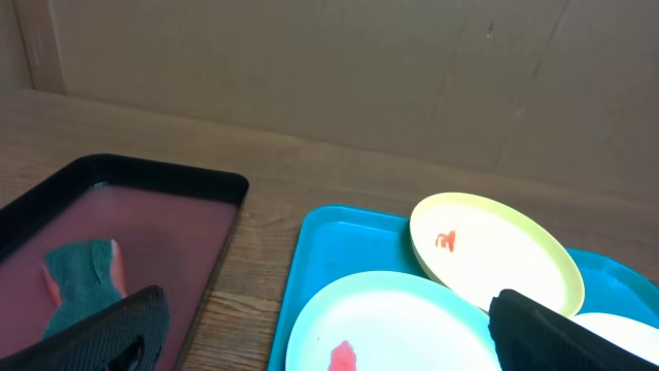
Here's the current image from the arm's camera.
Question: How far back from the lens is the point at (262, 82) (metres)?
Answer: 0.576 metres

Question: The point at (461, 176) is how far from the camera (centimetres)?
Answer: 58.6 centimetres

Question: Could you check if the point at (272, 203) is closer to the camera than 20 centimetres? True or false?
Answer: False

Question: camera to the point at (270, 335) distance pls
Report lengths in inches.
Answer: 10.4 inches

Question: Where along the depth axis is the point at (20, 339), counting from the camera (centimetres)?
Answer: 22.6 centimetres

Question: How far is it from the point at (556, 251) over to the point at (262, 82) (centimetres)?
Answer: 49.5 centimetres

